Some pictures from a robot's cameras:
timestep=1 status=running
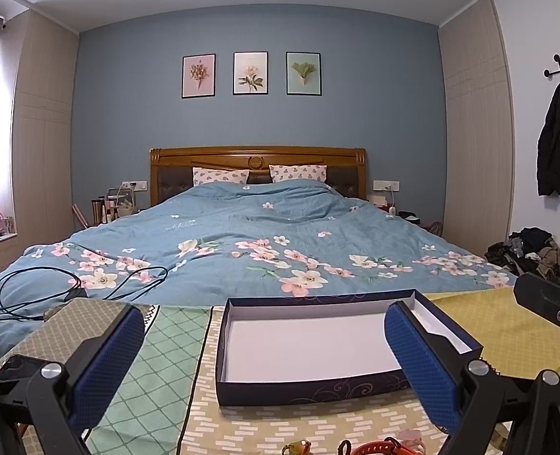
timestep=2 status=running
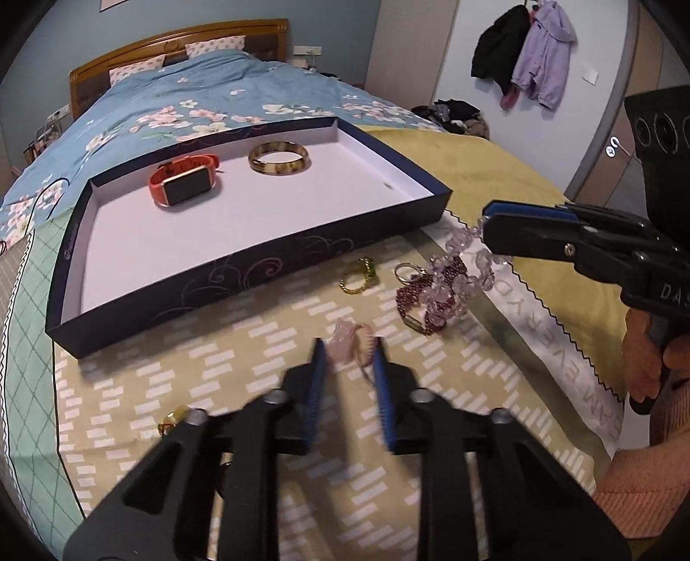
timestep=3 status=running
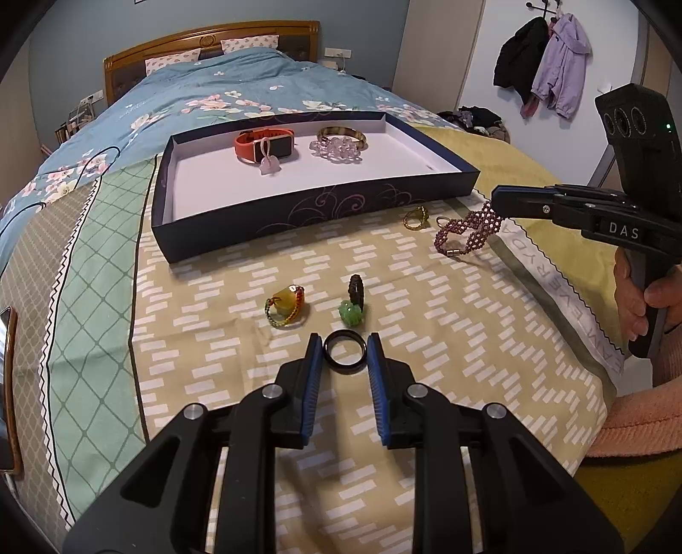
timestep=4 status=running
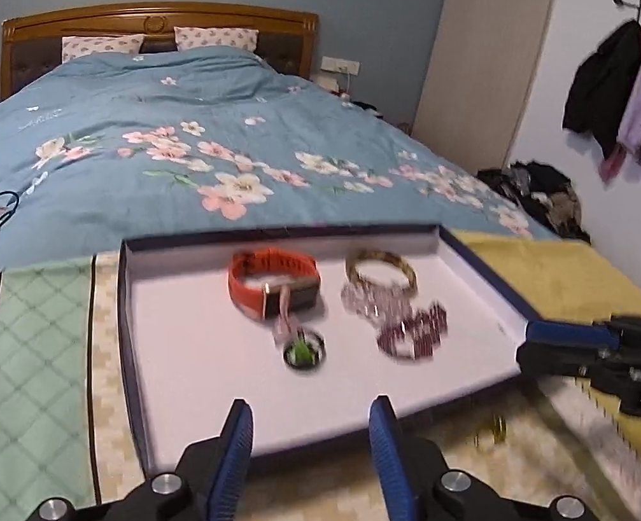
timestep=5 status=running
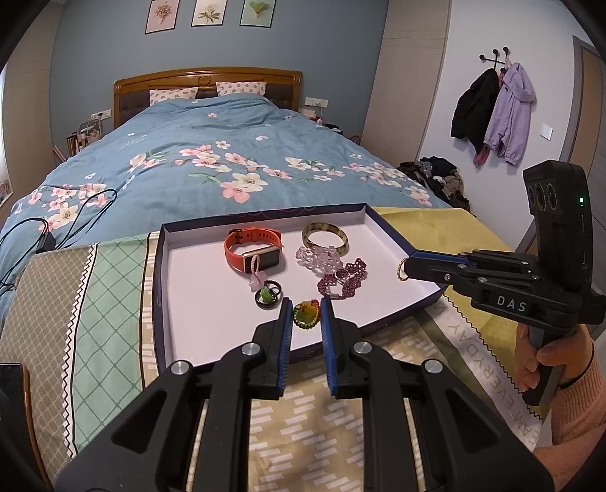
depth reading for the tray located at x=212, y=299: 0.21 m
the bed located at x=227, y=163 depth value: 0.63 m
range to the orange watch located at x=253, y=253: 0.24 m
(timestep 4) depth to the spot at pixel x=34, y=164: 0.62 m
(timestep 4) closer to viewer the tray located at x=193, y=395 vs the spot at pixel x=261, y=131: the tray located at x=193, y=395
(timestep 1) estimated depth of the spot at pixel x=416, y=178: 2.54 m
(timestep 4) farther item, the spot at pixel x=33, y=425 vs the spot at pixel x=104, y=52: the spot at pixel x=104, y=52
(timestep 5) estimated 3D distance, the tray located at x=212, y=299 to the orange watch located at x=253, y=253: 0.06 m
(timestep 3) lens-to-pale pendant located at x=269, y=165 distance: 0.23 m
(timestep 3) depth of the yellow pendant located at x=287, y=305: 0.13 m
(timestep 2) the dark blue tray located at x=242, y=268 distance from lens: 0.13 m
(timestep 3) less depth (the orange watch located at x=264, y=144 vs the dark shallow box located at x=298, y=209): the dark shallow box
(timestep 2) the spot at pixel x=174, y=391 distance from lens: 0.10 m
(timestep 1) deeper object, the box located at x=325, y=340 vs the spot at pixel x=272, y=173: the spot at pixel x=272, y=173
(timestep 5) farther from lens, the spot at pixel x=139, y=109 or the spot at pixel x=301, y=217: the spot at pixel x=139, y=109
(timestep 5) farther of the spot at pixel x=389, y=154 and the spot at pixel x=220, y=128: the spot at pixel x=389, y=154
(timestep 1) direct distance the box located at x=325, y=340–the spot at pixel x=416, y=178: 2.55 m
